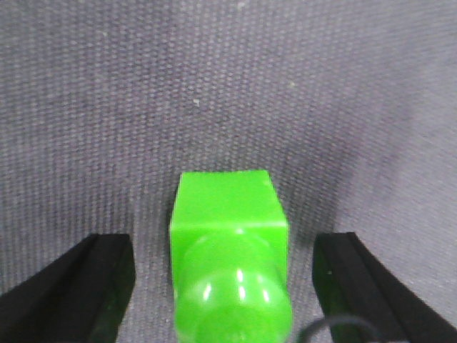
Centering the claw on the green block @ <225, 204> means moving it 0.1cm to the right and 2.3cm up.
